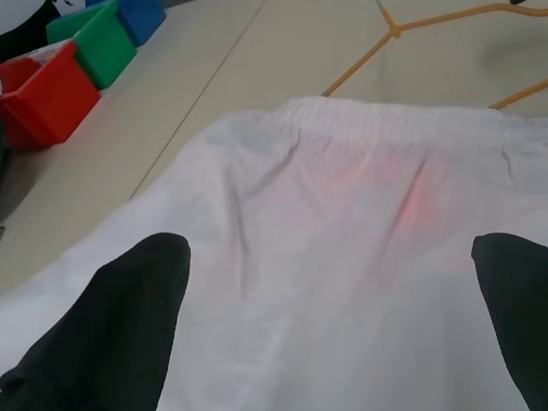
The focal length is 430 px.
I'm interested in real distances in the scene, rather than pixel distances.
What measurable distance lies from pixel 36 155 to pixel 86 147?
3.57 inches

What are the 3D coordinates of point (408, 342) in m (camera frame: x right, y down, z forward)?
(0.062, 0.063, 0.192)

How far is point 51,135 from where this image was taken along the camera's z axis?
541 millimetres

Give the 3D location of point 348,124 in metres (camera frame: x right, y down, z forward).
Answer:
(0.053, -0.058, 0.307)

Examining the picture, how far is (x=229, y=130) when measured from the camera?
1.094 feet

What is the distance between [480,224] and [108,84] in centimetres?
56.0

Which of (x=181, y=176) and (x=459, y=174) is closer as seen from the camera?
(x=459, y=174)

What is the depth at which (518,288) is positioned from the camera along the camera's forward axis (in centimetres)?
8.0

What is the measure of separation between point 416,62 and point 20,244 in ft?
1.310

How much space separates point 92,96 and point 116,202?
263mm

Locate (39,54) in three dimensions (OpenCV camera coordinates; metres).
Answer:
(-0.310, -0.201, 0.586)

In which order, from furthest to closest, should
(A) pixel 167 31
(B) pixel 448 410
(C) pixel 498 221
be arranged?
1. (A) pixel 167 31
2. (C) pixel 498 221
3. (B) pixel 448 410

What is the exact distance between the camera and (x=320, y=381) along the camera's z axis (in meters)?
0.194

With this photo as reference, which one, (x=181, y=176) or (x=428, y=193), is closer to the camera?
(x=428, y=193)

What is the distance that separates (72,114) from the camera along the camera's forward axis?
56.1 cm

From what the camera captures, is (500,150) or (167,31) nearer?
(500,150)

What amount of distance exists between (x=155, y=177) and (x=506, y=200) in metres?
0.294

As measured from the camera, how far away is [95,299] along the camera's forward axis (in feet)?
0.233

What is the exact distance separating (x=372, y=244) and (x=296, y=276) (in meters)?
0.046

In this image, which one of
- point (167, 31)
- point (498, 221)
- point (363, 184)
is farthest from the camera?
point (167, 31)

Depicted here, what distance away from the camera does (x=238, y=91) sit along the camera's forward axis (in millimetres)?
459

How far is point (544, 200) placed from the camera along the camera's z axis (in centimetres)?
22.2

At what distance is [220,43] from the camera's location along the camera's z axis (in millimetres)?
578
